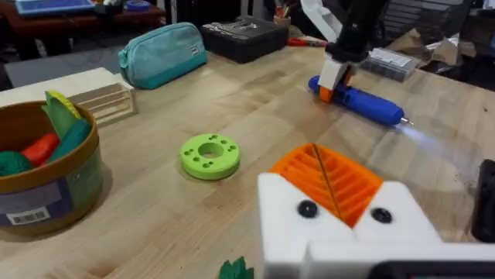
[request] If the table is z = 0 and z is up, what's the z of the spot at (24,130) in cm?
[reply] Its height is 6.5 cm.
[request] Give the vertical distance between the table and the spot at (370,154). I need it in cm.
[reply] Its height is 0.0 cm.
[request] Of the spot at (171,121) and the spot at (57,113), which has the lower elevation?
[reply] It's the spot at (171,121).
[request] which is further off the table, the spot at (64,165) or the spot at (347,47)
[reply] It's the spot at (347,47).
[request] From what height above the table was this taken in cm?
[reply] The camera is at 28.7 cm.
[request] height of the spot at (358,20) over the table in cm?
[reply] It's 17.5 cm up.
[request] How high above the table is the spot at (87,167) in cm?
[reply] It's 6.8 cm up.
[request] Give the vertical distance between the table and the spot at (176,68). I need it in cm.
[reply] It's 2.1 cm up.
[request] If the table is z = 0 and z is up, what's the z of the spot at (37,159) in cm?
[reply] It's 5.5 cm up.
